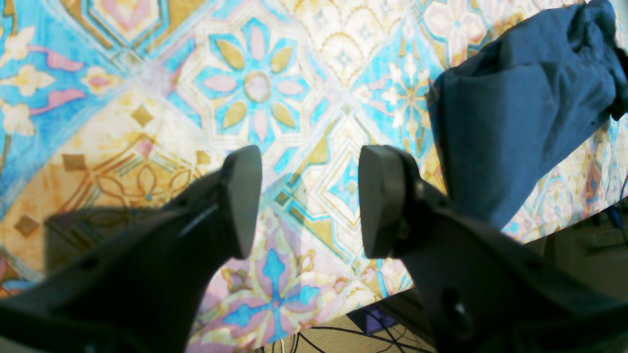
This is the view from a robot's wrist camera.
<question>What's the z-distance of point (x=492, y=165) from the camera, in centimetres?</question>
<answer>~21.1 centimetres</answer>
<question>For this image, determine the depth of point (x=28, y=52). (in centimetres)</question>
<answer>~11.0 centimetres</answer>
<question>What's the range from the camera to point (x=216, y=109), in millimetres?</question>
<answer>~144 millimetres</answer>
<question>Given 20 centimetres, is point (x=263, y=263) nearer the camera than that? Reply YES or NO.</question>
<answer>YES</answer>
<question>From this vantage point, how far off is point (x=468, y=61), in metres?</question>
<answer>~0.233 metres</answer>
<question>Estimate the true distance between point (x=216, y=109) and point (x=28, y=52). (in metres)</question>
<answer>~0.077 metres</answer>
